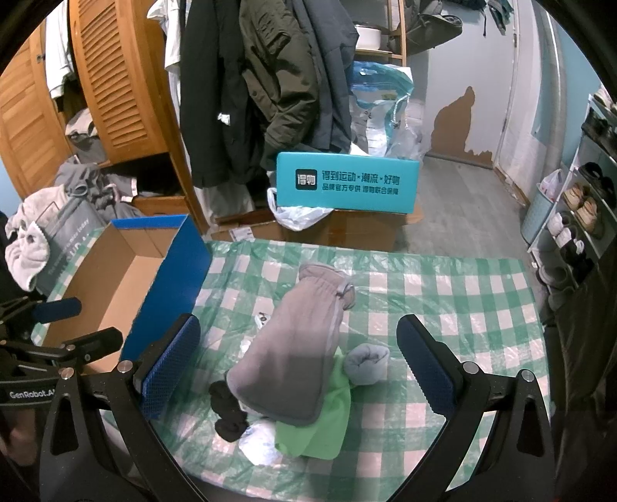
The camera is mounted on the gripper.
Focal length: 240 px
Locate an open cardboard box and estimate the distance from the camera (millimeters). column 115, row 282, 398 mm
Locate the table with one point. column 462, row 309
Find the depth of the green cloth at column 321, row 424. Its depth is about 218 mm.
